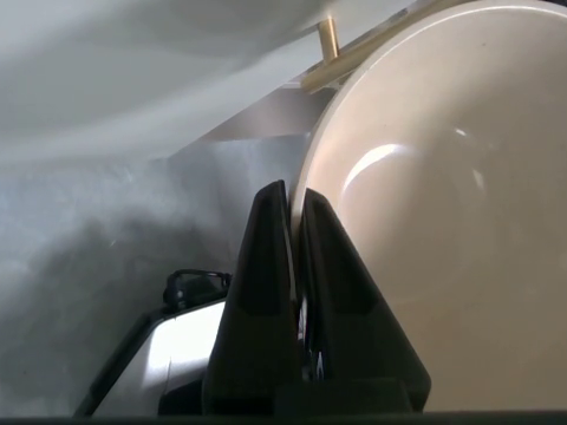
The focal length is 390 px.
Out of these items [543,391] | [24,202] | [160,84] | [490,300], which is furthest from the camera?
[24,202]

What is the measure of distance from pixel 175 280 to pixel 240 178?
1.067 feet

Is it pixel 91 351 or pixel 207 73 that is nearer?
pixel 207 73

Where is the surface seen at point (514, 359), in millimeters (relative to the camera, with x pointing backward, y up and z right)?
(-159, -59, 92)

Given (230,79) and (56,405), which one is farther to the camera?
(56,405)

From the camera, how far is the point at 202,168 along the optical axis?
0.769m

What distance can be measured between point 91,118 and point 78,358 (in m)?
0.552

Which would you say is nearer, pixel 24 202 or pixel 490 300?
pixel 490 300

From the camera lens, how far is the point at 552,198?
171mm

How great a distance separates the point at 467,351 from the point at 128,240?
63.8 cm

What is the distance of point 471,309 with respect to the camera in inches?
6.91

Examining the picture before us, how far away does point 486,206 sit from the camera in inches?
7.22

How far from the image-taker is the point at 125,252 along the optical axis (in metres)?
0.690

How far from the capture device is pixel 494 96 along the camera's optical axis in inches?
6.42

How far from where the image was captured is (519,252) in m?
0.177

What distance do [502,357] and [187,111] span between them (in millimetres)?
265

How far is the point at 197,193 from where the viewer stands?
0.763 metres

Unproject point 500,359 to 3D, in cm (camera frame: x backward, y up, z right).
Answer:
(-16.0, -6.0, 8.7)

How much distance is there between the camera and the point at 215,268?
787 mm

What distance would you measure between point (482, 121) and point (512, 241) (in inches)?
2.20

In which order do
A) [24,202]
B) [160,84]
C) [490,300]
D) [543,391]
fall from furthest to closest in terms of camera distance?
1. [24,202]
2. [160,84]
3. [490,300]
4. [543,391]

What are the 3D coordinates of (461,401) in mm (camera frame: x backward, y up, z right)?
(-149, -72, 67)

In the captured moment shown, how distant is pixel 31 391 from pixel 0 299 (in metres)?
0.165
